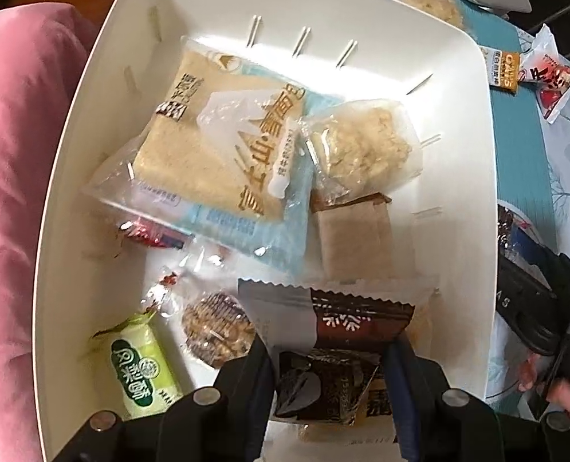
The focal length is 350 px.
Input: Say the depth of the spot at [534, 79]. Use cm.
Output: 31.8 cm
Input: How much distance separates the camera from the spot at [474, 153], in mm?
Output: 214 mm
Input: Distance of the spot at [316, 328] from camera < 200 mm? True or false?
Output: True
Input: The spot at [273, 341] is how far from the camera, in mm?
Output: 104 mm
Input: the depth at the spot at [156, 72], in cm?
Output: 23.7 cm
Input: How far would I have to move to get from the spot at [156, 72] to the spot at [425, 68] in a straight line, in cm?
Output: 21.5 cm
